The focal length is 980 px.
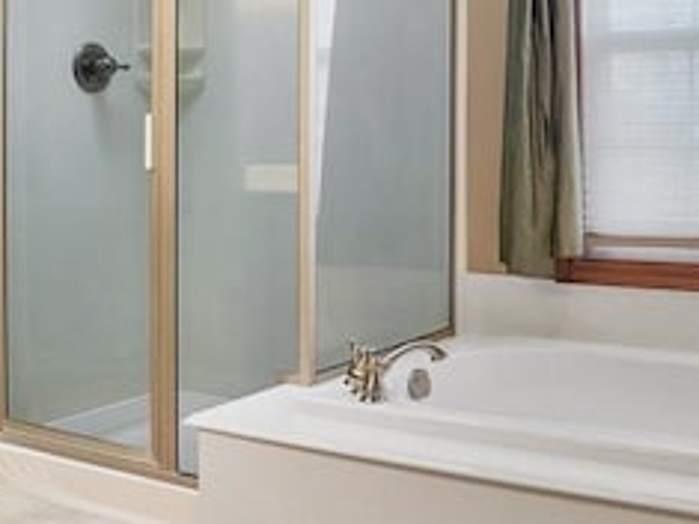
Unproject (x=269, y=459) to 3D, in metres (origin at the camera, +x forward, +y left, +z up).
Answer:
(2.21, 0.17, -0.42)

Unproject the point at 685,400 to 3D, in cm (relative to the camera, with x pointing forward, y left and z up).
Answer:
(258, -89, -36)

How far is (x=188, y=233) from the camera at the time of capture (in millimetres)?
2903

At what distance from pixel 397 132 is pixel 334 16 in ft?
1.44

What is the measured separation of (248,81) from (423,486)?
133 centimetres

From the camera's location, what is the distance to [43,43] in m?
3.23

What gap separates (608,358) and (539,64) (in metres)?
0.86

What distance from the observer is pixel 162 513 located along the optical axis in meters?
2.91

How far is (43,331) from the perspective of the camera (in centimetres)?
331

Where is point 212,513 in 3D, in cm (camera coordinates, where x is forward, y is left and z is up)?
(231, 30, -55)

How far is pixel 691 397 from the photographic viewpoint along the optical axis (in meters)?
2.57

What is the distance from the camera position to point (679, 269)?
2750mm

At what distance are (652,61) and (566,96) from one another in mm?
271

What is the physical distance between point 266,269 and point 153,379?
478 millimetres

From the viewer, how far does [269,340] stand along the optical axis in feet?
9.42

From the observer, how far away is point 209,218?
2.91m

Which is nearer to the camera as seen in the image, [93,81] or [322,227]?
[322,227]

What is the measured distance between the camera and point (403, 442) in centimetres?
211

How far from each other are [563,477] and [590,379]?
36.0 inches
